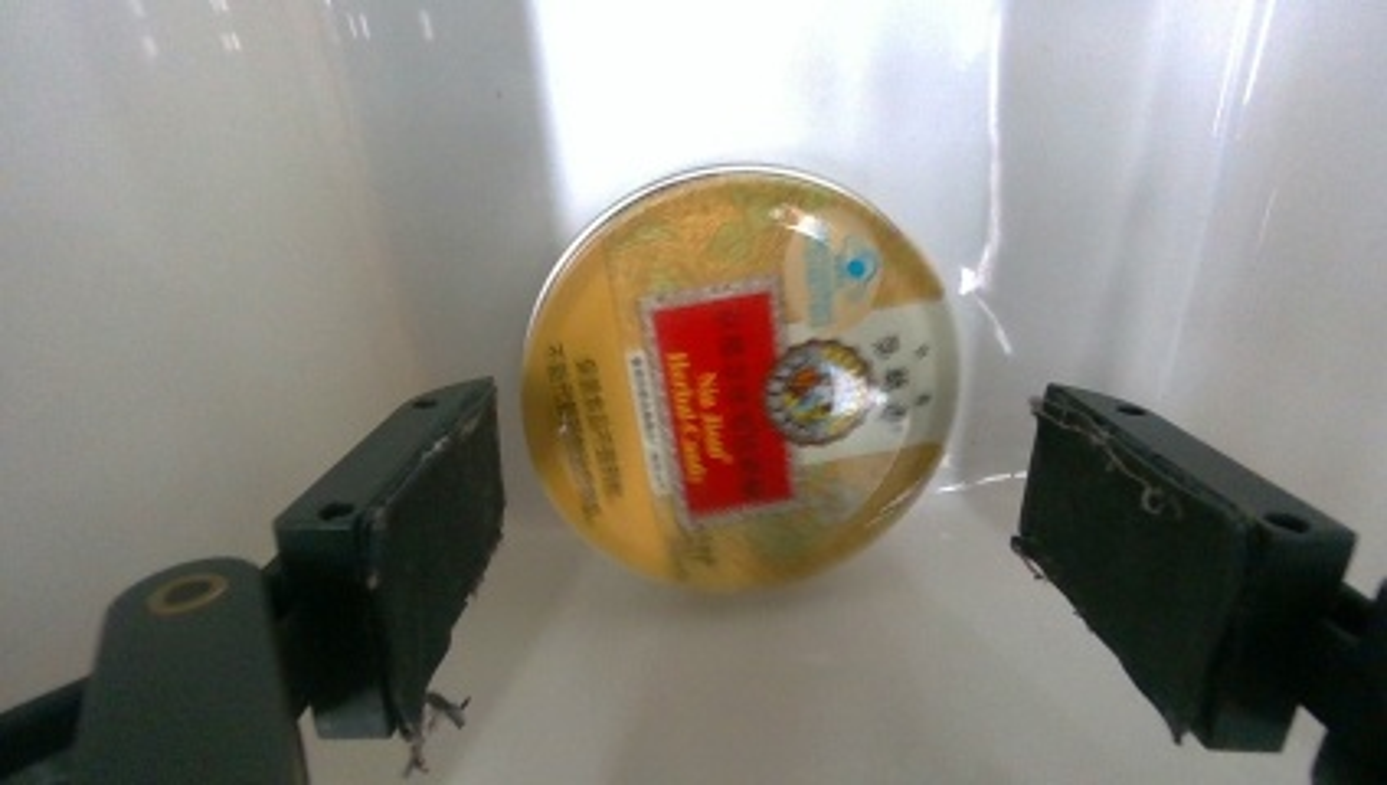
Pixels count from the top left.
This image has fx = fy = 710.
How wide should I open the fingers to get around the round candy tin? 0.069 metres
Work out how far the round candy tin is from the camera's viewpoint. 0.114 metres
